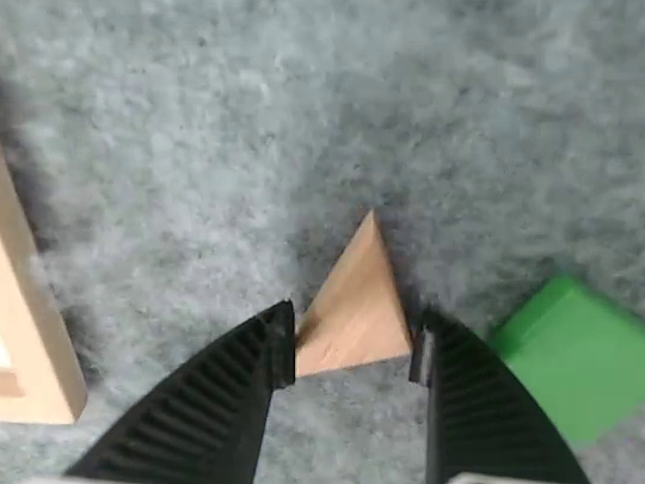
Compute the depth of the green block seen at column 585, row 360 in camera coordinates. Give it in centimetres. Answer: ~11.3 cm
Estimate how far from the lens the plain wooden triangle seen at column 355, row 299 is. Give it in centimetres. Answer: ~11.3 cm
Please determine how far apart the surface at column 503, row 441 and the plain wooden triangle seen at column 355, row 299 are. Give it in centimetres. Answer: ~3.9 cm
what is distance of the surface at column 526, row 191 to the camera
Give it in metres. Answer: ~0.102 m
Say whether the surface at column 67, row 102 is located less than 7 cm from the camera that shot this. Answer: No
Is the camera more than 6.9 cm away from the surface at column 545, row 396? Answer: Yes
